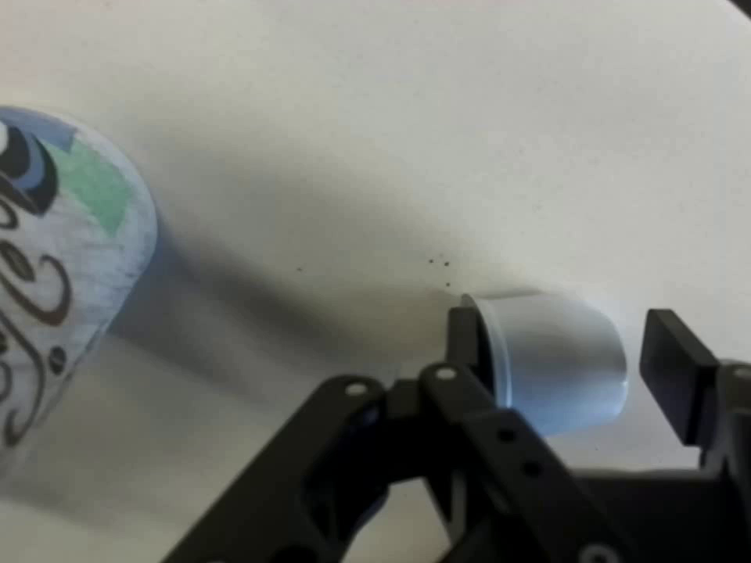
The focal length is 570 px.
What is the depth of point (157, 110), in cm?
15.9
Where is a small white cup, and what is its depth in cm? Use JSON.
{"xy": [564, 356], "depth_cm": 16.6}
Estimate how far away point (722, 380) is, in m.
0.12
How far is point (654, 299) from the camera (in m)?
0.20
